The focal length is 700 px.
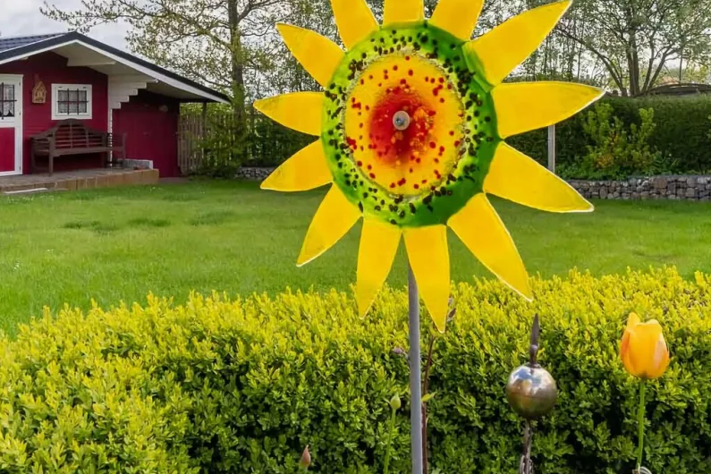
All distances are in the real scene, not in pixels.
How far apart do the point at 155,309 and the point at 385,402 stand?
828 mm

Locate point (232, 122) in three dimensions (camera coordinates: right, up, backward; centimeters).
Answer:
(-266, 252, -1507)

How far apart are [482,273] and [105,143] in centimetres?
1132

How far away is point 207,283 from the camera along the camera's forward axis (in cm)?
542

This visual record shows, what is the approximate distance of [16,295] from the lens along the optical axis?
199 inches

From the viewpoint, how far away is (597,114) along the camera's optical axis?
464 inches

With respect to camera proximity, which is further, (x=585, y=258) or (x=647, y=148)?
(x=647, y=148)

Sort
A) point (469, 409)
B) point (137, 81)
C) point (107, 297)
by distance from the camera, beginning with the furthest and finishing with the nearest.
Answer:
point (137, 81) → point (107, 297) → point (469, 409)

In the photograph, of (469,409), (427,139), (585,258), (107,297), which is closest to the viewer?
(427,139)

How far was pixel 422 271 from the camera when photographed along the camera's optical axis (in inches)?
45.6

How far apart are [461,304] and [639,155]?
10.3m

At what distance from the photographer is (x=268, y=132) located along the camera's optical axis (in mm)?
15133

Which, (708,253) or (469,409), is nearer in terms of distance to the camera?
(469,409)

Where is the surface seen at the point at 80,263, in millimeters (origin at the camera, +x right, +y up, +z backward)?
(-2388, -209, -6201)

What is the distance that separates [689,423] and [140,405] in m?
1.45

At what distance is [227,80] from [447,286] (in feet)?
51.6

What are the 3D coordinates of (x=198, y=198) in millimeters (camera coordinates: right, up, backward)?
(-2578, 670, -11606)

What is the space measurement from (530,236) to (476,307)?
5.39 meters

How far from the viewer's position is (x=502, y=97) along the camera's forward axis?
1.08m

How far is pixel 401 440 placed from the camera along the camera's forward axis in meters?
1.88

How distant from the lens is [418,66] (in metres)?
1.10

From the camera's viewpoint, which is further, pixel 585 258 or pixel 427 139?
pixel 585 258

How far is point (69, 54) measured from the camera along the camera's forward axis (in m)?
13.7
